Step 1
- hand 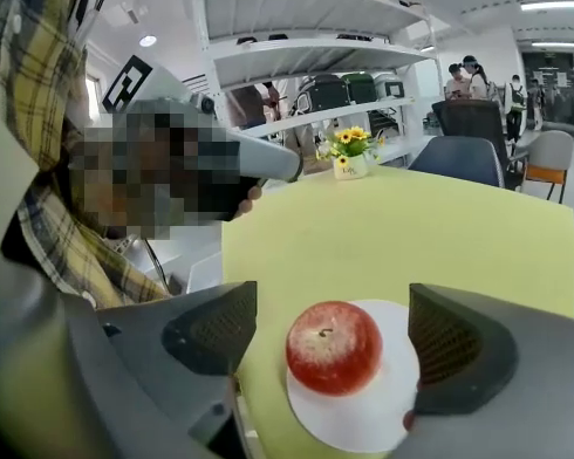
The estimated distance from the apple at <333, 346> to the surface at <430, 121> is 231 inches.
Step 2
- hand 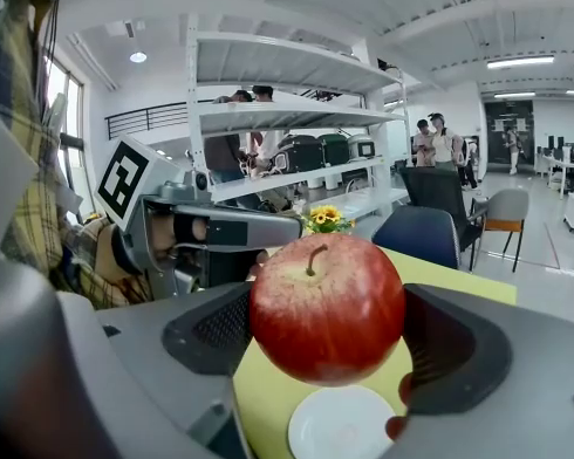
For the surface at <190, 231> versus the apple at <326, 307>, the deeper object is the surface at <190, 231>.
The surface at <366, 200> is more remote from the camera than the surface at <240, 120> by 25 inches.
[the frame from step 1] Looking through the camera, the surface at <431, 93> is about 113 inches away.
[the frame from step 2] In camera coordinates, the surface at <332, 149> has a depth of 48 inches.
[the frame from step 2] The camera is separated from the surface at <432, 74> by 88 inches.
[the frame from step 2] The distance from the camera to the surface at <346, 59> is 36 inches.
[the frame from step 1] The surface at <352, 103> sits 35 inches from the camera.
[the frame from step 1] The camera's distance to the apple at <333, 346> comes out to 5 inches.
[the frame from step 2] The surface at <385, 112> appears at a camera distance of 48 inches.
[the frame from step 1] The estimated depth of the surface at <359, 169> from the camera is 21 inches.
